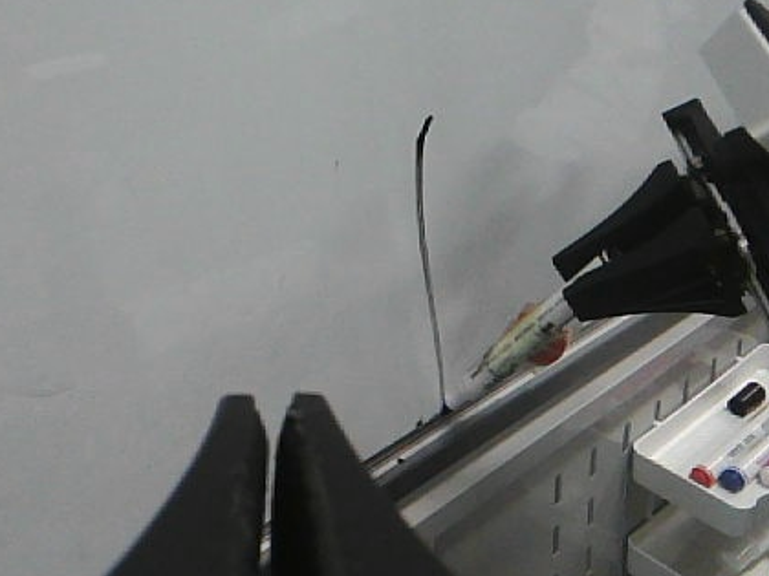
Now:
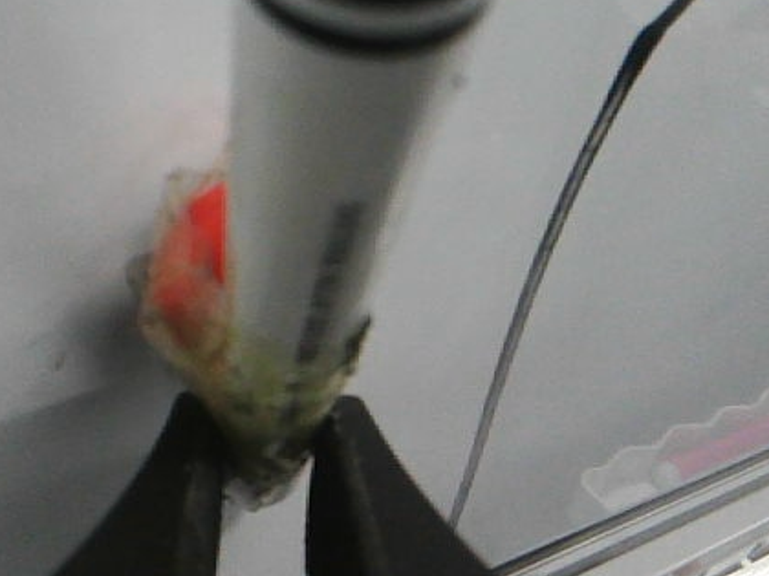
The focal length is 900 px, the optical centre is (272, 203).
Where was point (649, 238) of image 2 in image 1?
[461, 213]
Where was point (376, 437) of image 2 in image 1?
on the gripper
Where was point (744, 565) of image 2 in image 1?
[656, 425]
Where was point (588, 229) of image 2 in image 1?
[434, 213]
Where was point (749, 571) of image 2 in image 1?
[662, 427]
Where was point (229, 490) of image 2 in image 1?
on the gripper
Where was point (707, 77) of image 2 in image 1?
[449, 148]
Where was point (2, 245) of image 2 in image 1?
[261, 250]
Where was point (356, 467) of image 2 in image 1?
on the gripper
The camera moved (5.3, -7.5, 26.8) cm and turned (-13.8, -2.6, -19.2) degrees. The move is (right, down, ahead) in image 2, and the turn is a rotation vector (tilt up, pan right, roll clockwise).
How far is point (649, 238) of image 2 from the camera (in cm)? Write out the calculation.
Same point in image 1: (461, 213)
Lens distortion: small
Corrected for the turn = (461, 213) rotated by (13.8, 2.6, 19.2) degrees = (530, 67)
Parallax in y = 67 − 238 = -171 px
Pixels from centre = 67 − 203 = -136 px
Depth = (focal length × move down − pixels from centre × move ahead) ÷ parallax = (900 × (-7.5) − (-136) × 26.8) ÷ (-171) = (-6750 − (-3644.8)) ÷ (-171) = -3105.2 ÷ (-171) = 18.2 cm
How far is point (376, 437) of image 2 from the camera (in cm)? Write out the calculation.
Same point in image 1: it moves with the camera, so can't triangulate
Depth by eye ≈ 10.0 cm
